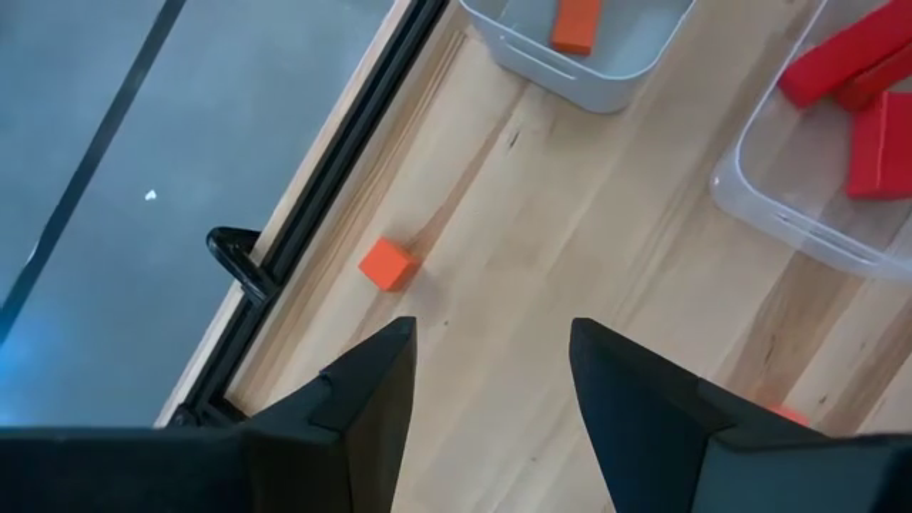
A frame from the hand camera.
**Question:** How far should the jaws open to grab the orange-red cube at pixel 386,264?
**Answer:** 3.8 centimeters

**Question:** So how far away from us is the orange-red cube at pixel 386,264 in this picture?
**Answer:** 35.1 centimeters

